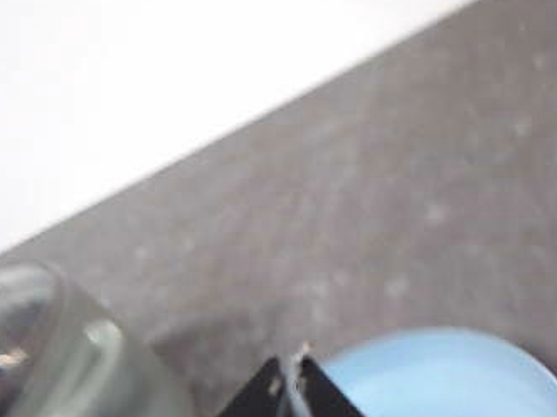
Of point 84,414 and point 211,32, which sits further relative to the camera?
point 211,32

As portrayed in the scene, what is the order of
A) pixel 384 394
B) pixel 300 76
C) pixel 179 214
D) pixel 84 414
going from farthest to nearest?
pixel 300 76, pixel 179 214, pixel 384 394, pixel 84 414

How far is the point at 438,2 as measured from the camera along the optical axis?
2.535 ft

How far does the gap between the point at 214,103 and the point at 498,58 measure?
14.85 inches

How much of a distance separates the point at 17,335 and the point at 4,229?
0.67 m

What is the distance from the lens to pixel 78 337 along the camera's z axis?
1.217 ft

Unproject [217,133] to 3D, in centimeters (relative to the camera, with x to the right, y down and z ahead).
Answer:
(-7.4, -9.1, 92.5)

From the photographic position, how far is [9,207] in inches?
42.28

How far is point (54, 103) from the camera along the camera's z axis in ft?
3.10

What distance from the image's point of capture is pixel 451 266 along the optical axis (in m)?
0.45

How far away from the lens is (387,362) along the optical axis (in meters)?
0.39

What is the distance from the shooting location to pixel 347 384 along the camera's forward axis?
15.72 inches

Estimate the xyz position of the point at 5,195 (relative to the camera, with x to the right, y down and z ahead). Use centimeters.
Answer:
(-37.8, -1.7, 106.1)

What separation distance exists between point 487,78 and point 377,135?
0.10 metres

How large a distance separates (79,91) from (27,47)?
0.07 metres

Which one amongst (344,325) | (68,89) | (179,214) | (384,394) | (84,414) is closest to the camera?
(84,414)

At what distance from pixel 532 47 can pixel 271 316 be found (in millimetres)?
297

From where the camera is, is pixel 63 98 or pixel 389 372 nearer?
pixel 389 372

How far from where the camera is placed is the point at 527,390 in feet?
1.08

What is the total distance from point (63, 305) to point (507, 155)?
300 mm

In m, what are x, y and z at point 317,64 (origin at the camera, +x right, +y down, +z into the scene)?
(0.043, -0.159, 0.841)

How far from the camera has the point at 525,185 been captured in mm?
467
